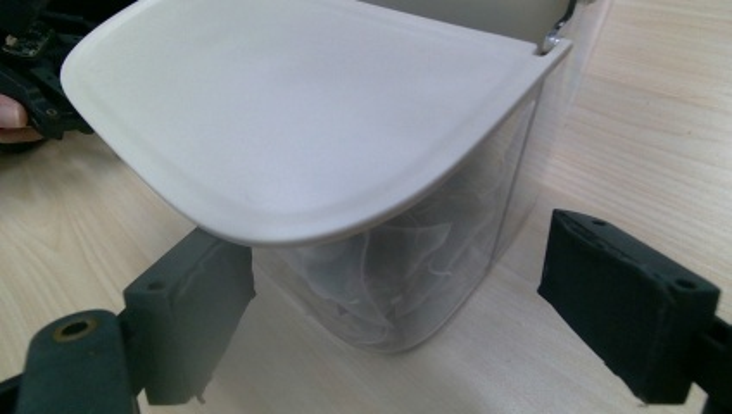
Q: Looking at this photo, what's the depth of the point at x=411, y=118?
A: approx. 10.0 centimetres
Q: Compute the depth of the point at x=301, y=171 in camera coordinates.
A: approx. 9.9 centimetres
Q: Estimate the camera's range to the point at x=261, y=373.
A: approx. 17.5 centimetres
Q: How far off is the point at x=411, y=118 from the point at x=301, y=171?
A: approx. 3.3 centimetres
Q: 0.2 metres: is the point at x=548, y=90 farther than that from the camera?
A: nope
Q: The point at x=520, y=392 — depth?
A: approx. 15.5 centimetres
